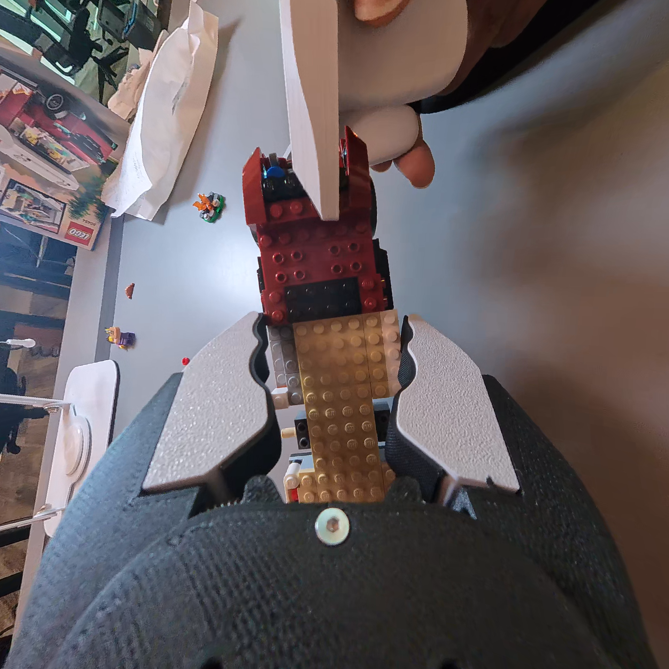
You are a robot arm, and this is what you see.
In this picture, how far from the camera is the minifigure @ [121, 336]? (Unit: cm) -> It's roughly 35.3 cm from the lens.
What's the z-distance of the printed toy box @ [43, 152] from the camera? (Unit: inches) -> Roughly 15.9 in.
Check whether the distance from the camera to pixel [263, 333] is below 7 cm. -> No
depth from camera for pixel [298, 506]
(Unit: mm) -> The depth is 53 mm.
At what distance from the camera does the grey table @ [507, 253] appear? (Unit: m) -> 0.150 m, roughly.
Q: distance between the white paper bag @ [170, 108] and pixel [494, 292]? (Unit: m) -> Around 0.420 m.
